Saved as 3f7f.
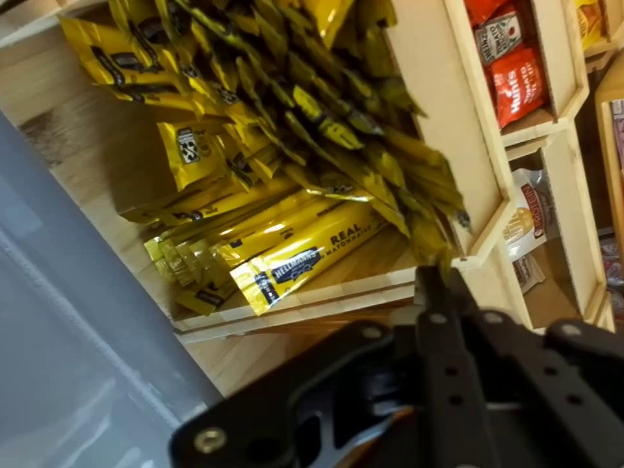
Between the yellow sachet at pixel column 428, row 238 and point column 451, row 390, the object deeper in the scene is the yellow sachet at pixel column 428, row 238.
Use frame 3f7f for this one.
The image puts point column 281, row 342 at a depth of 0.33 metres.
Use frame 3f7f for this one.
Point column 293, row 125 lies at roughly 0.19 metres from the camera.
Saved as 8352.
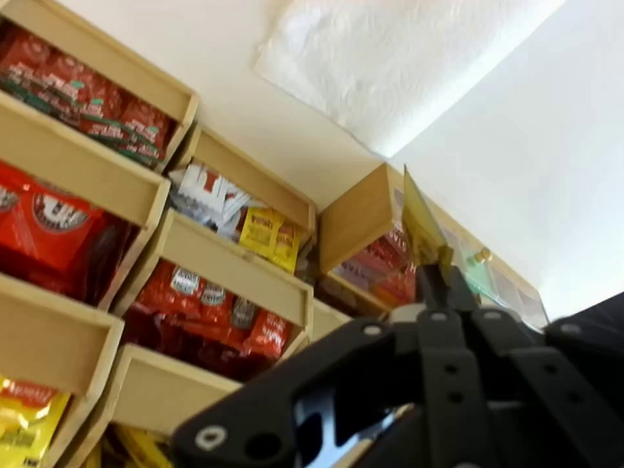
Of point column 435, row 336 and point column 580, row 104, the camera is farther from point column 580, row 104.
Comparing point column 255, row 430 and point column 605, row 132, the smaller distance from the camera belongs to point column 255, row 430.
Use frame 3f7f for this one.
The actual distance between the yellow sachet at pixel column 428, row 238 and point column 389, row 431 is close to 0.09 metres.
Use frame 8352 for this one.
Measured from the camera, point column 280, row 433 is 0.09 metres away.
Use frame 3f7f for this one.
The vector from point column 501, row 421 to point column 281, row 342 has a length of 0.26 metres.
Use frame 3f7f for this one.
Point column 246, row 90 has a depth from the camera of 0.20 metres.
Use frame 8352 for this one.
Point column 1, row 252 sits 0.34 metres from the camera.
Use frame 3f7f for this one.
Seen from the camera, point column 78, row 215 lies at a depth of 0.28 metres.
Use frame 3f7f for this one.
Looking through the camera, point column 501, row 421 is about 0.09 metres away.
